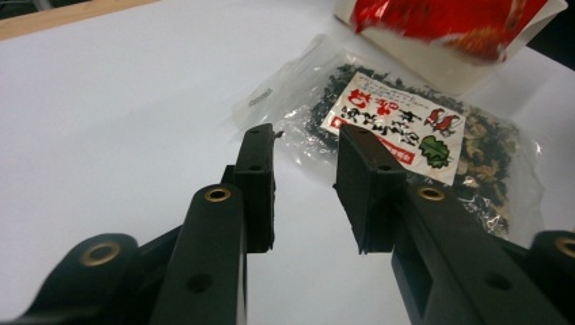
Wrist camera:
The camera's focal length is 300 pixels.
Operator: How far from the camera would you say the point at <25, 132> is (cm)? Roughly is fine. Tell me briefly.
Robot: The point at <25, 132> has a depth from the camera of 24 cm.
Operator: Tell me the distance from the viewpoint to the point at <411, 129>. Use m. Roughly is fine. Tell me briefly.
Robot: In this image, the depth of the point at <411, 129> is roughly 0.27 m.
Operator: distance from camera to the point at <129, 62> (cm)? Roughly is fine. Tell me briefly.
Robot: From the lens, the point at <129, 62> is about 31 cm away.
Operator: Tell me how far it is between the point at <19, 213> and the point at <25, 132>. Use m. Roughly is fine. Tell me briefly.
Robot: The distance of the point at <19, 213> from the point at <25, 132> is about 0.08 m.
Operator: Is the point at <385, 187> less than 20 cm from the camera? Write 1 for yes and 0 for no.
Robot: 1
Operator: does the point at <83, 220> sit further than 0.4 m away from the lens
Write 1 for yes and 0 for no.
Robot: 0
